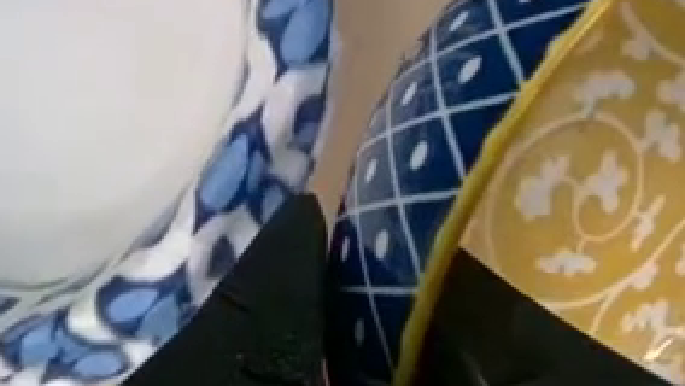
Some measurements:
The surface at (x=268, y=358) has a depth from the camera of 6.5 cm.
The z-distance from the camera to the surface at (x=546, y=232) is 13.1 cm.
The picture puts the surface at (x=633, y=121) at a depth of 13.0 cm.
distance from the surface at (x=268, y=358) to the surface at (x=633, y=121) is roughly 8.7 cm
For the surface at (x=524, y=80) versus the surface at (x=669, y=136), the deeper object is the surface at (x=669, y=136).
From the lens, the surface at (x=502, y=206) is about 12.6 cm away.
